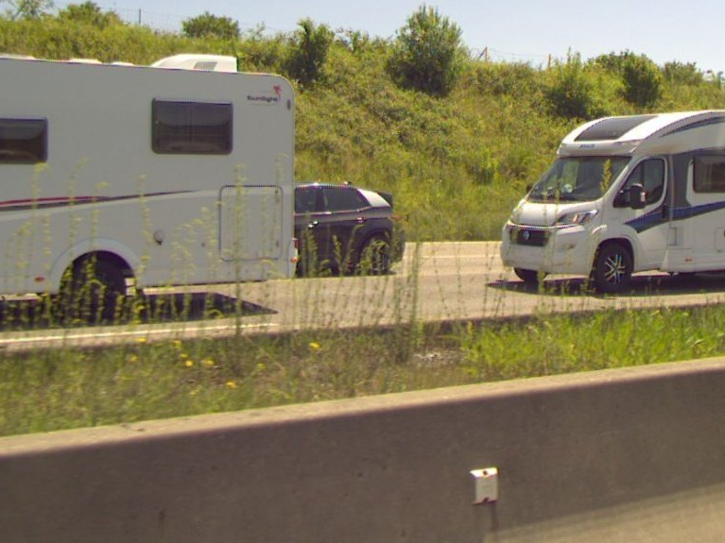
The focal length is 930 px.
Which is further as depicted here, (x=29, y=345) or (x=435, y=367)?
(x=435, y=367)

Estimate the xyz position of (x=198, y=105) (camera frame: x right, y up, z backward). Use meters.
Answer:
(-1.89, 1.84, -10.59)

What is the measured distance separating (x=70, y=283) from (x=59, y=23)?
31304 millimetres

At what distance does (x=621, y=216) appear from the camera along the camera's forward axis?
46.1 ft

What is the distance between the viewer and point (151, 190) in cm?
1038

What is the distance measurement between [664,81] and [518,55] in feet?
28.5

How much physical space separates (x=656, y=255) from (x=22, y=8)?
26.6 meters

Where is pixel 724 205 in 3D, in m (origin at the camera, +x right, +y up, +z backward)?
(5.90, 1.04, -15.07)

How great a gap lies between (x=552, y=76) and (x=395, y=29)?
7.31 meters

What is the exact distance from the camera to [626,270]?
14134 millimetres

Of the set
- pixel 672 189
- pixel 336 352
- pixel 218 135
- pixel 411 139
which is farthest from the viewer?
pixel 411 139

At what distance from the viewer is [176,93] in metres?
10.4

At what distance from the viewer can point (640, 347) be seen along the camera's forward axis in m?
3.87

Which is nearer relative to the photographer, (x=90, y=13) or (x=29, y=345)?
(x=29, y=345)

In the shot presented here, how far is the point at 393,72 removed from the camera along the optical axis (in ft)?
121

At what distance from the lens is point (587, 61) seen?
1831 inches

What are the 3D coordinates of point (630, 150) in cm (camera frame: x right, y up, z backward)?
(413, 179, -1416)

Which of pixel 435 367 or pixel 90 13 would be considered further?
pixel 90 13

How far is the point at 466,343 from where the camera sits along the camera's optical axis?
426 cm

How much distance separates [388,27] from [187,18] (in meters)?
9.74

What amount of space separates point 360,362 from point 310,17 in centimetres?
3275

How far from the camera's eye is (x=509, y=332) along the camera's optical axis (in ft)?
15.2

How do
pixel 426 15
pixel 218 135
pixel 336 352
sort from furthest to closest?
pixel 426 15
pixel 218 135
pixel 336 352
